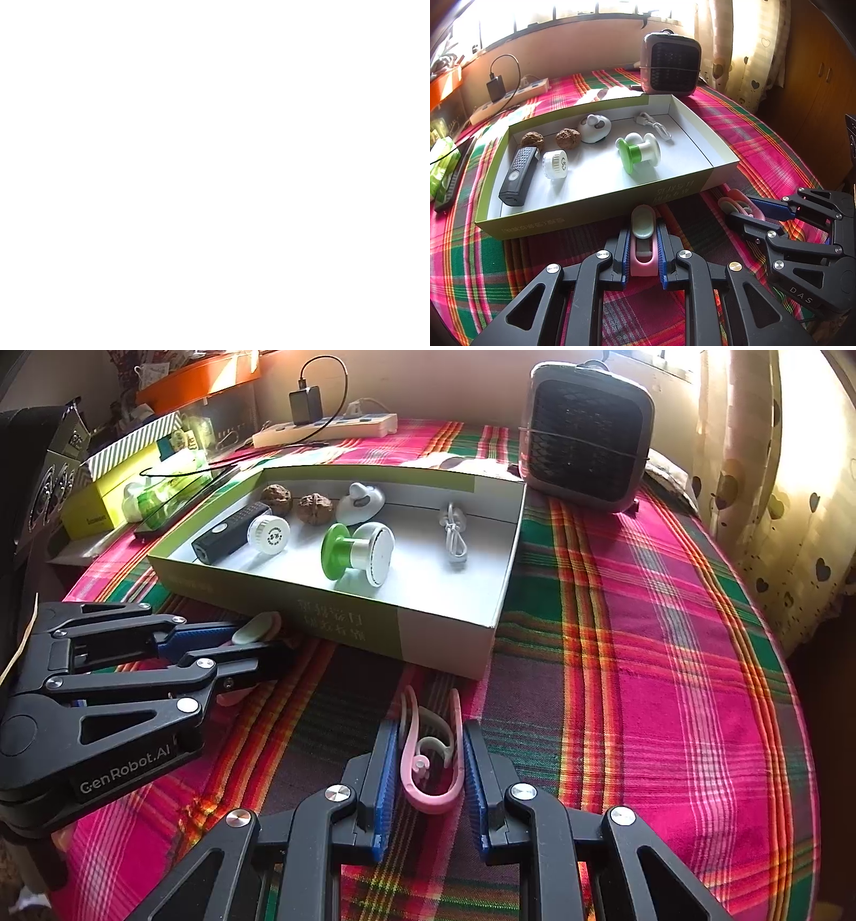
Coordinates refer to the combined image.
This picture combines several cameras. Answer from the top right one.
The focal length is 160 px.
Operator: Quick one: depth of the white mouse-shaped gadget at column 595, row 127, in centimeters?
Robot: 18.0 cm
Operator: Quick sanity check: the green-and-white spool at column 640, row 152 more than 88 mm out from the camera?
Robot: Yes
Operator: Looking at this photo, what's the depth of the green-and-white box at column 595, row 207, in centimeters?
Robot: 10.9 cm
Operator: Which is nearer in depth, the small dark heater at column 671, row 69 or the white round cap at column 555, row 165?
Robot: The white round cap
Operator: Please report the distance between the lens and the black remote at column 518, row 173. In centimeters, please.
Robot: 12.3 cm
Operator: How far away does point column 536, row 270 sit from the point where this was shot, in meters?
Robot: 0.096 m
